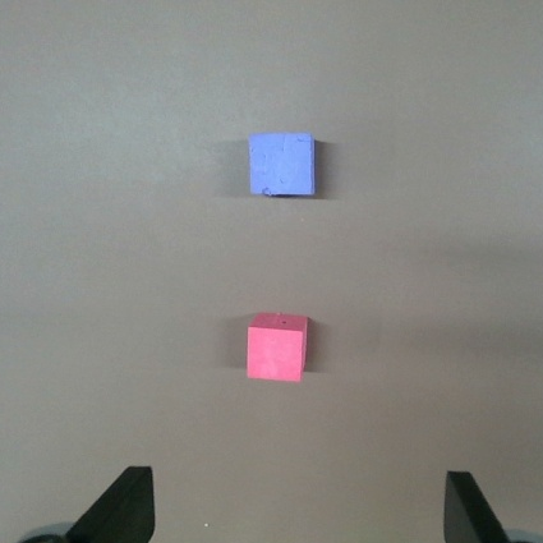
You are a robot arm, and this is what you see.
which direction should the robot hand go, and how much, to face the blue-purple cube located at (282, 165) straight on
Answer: left: 3.8cm, up: 17.9cm
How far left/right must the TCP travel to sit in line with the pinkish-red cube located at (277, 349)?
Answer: left: 4.8cm
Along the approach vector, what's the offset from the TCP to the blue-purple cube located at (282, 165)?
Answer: 34.6cm
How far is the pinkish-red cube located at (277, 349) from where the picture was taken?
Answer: 54.2cm
